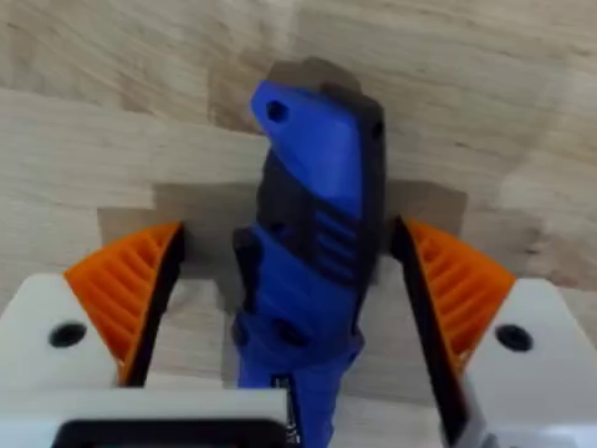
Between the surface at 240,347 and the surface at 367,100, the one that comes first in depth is the surface at 367,100.
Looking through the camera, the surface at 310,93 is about 184 millimetres away.
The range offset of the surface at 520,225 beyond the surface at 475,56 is 36 millimetres.
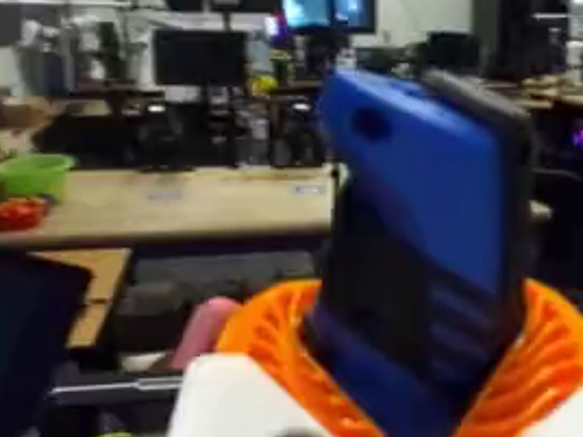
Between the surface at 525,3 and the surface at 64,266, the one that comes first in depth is the surface at 64,266.
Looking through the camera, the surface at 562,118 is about 3849 millimetres away.
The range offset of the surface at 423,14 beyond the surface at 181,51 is 1686 millimetres.
